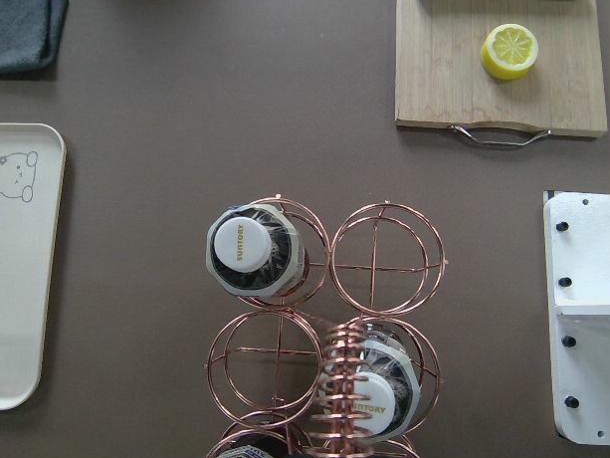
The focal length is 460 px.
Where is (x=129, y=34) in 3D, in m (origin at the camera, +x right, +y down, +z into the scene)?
(-0.210, -0.234, 0.559)

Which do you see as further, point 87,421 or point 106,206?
point 106,206

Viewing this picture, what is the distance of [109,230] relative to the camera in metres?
0.507

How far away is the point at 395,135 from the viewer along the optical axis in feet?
1.756

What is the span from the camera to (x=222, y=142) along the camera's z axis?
20.90 inches

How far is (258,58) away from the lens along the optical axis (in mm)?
554

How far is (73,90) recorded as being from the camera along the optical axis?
21.33 inches

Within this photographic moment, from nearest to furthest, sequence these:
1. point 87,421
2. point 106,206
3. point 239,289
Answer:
point 239,289 < point 87,421 < point 106,206

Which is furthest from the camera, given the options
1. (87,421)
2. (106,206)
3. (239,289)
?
(106,206)

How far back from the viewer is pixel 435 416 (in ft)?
1.545

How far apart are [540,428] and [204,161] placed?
45.6 centimetres

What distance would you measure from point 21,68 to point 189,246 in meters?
0.289

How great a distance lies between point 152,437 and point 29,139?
0.356m

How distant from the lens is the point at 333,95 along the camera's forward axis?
54.5 centimetres

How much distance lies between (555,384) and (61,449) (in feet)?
1.657

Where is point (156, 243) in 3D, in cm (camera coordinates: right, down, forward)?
(-16.2, 1.6, 50.5)

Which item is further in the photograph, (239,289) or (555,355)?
(555,355)

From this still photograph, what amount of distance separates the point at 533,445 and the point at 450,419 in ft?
0.288

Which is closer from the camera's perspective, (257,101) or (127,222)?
(127,222)

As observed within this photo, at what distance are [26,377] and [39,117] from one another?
288 millimetres

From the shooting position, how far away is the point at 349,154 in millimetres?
530

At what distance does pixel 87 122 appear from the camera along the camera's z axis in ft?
1.750

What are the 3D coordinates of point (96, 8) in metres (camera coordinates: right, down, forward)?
(-0.254, -0.269, 0.565)
